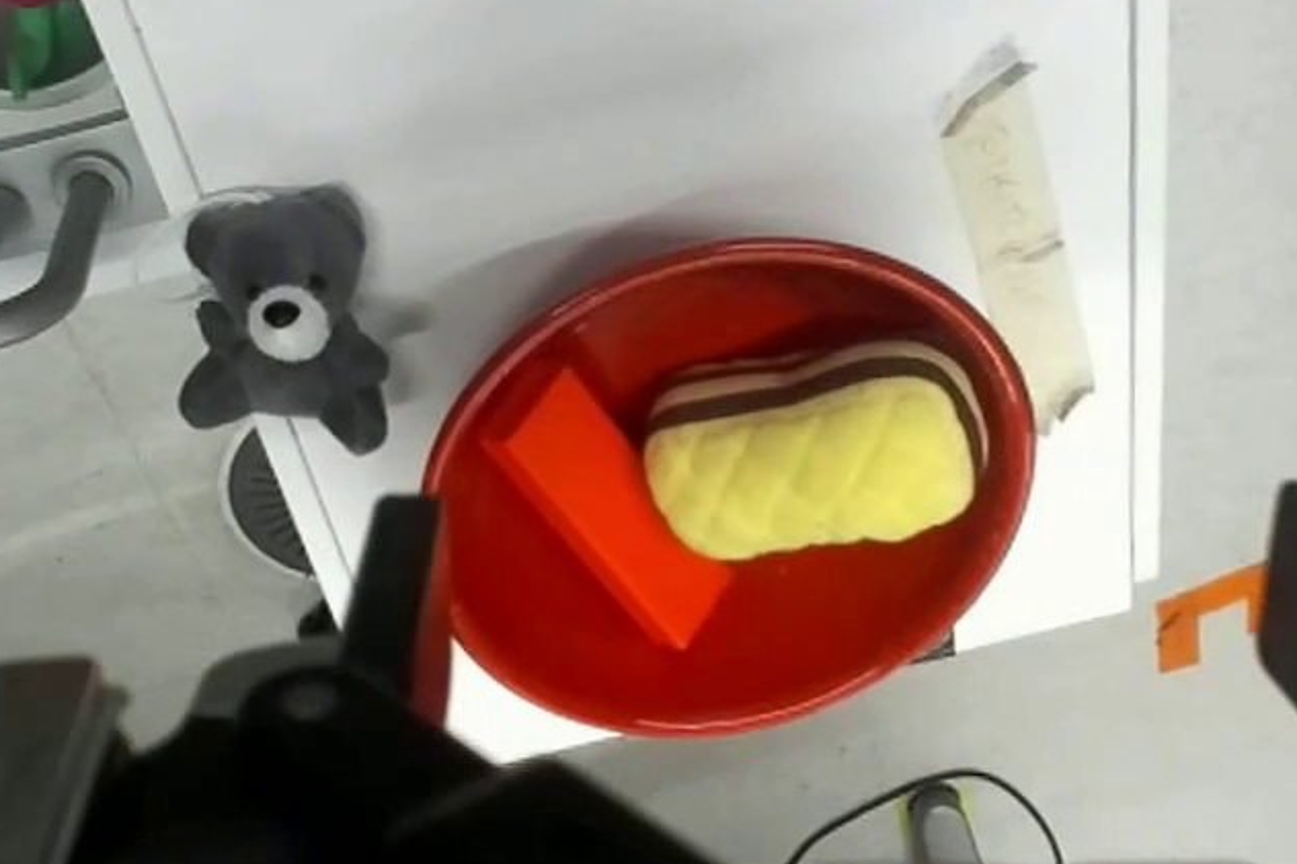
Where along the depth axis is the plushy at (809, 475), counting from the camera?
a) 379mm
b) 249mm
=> a)
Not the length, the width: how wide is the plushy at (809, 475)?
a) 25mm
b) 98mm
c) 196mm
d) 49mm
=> d)
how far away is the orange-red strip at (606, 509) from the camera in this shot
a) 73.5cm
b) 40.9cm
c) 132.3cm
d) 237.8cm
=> b)
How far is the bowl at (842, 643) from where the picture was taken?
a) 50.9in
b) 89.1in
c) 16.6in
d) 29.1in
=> c)
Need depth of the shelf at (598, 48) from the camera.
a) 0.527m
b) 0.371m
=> b)
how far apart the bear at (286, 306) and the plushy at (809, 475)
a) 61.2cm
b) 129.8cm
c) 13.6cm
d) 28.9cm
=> c)
